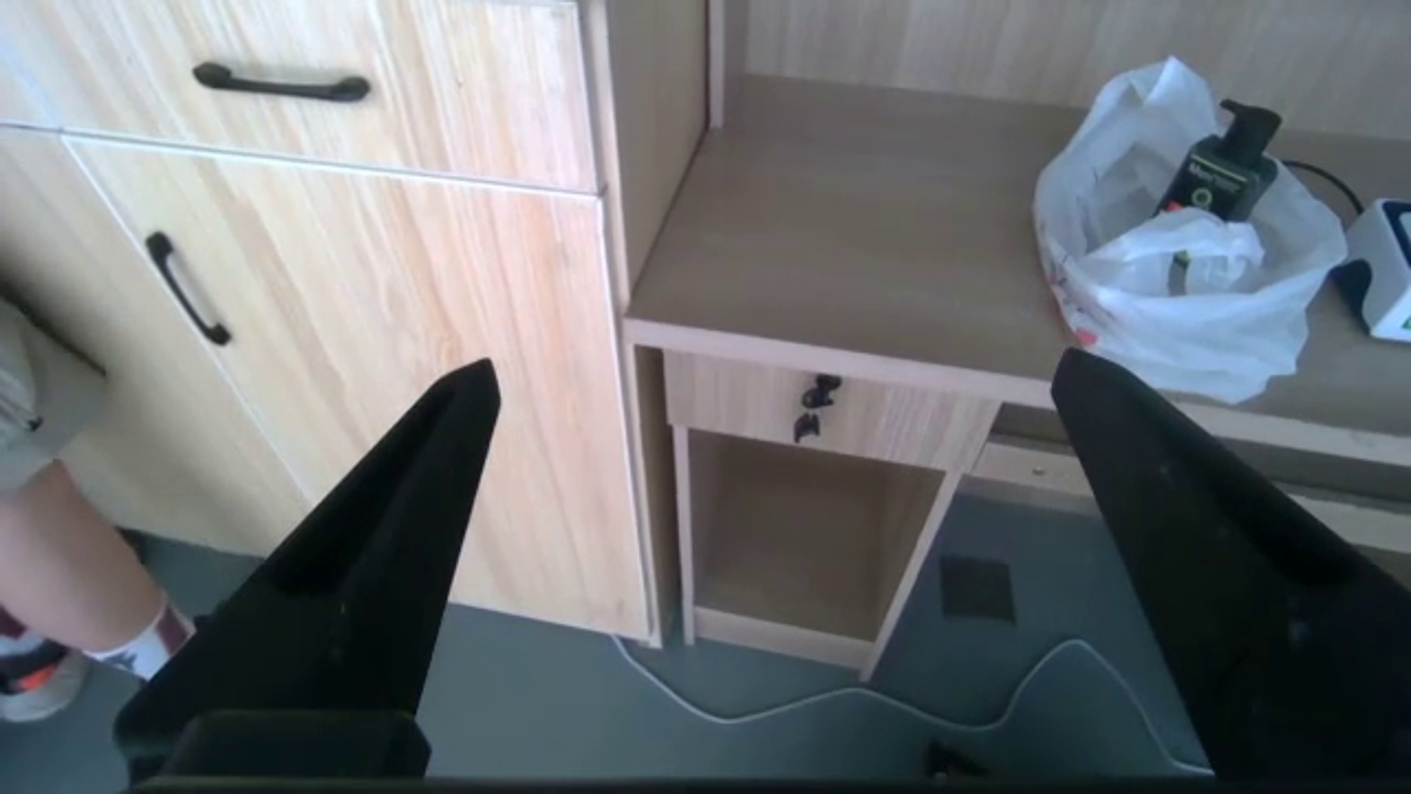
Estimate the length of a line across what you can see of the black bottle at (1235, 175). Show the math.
Physical span ≈ 6.1 cm
Opposite edges: (1192, 146), (1262, 193)
Span in the image = √((1262 − 1192)² + (193 − 146)²) = 84 px
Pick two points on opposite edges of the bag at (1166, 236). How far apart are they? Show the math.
Physical span ≈ 25.8 cm
Opposite edges: (1072, 141), (1295, 367)
Span in the image = √((1295 − 1072)² + (367 − 141)²) = 317 px
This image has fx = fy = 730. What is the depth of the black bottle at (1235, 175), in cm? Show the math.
Distance = focal length × physical span / span in the image = 730 × 6.1 / 84 = 53.0 cm
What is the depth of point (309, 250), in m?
0.565
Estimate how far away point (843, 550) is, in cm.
100.3
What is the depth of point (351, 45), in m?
0.438
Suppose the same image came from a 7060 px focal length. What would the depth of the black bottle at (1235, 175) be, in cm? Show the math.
Distance = focal length × physical span / span in the image = 7060 × 6.1 / 84 = 512.7 cm
